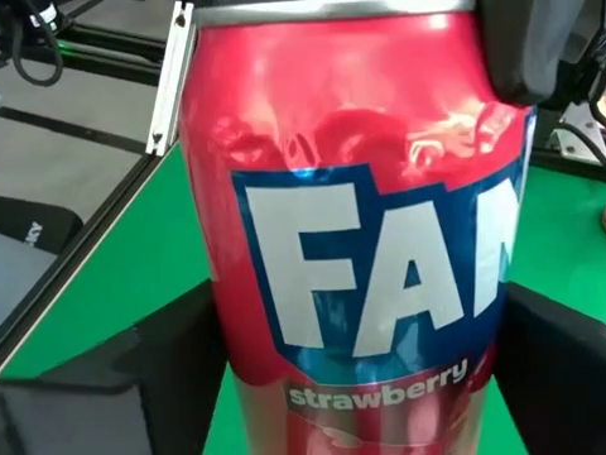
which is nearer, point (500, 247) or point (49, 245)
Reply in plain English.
Point (500, 247) and point (49, 245) differ in depth, and the closer of them is point (500, 247).
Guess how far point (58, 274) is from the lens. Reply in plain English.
Measured from the camera, point (58, 274) is 0.330 m away.
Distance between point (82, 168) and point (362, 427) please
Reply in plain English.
The straight-line distance between point (82, 168) and point (362, 427) is 1.763 m.
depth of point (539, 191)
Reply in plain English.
Relative to the camera, point (539, 191) sits at a depth of 0.401 m.
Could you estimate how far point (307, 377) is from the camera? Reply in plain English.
Point (307, 377) is at a depth of 0.069 m.
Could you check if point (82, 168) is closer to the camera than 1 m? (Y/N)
N.
